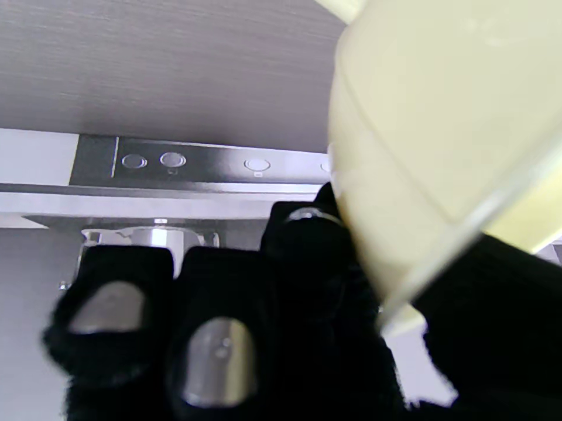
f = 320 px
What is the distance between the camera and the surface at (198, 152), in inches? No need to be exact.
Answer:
About 15 inches.
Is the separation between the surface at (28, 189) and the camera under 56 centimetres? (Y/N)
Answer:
Y.
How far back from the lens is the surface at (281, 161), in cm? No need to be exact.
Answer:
About 41 centimetres.
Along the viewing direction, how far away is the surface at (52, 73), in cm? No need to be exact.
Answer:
About 23 centimetres.
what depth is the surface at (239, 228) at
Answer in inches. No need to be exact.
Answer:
About 14 inches.
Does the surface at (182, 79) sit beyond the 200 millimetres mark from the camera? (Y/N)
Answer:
Y.
